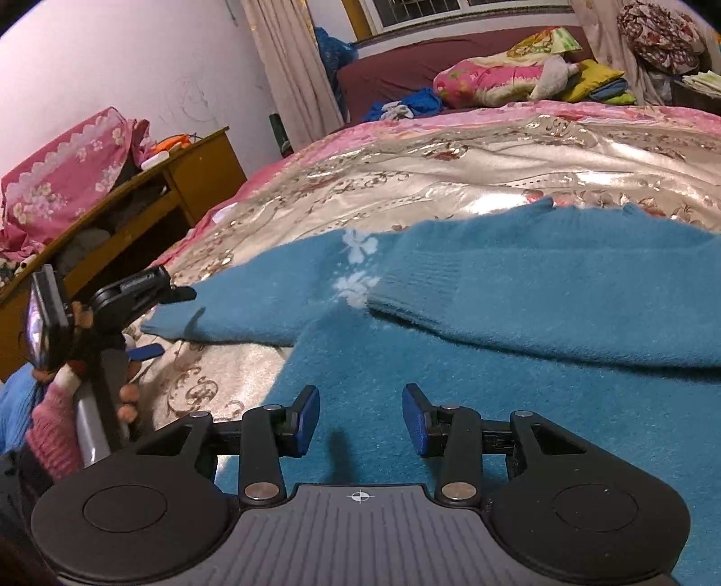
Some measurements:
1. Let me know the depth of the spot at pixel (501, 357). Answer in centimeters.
18.8 centimeters
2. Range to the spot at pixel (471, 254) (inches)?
11.1 inches
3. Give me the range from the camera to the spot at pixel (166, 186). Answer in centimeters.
110.5 centimeters
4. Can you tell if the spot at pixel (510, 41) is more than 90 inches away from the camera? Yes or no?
no
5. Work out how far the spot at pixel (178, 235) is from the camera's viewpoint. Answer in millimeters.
1228 millimeters
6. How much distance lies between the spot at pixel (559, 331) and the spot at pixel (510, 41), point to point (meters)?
1.959 meters
